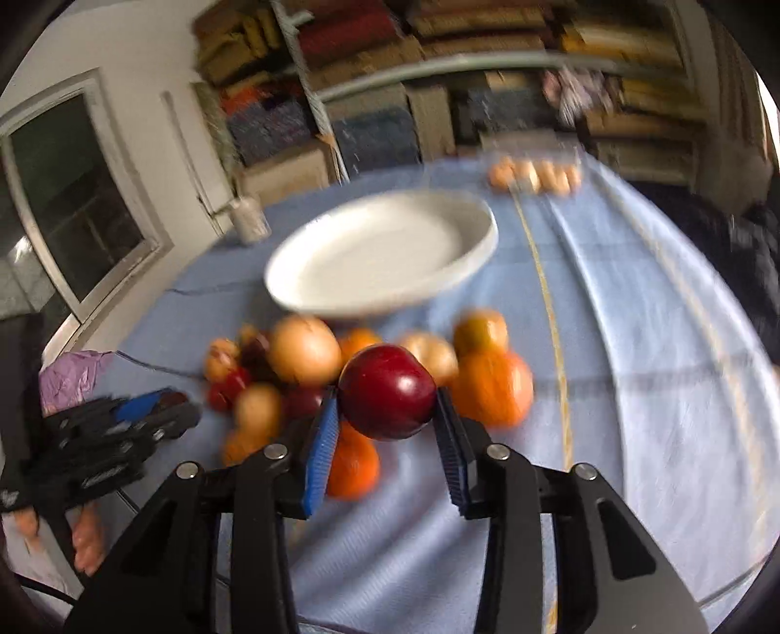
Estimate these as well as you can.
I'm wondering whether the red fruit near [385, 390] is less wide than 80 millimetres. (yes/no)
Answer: Yes
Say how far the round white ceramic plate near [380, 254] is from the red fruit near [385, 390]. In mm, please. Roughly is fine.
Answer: Approx. 260 millimetres
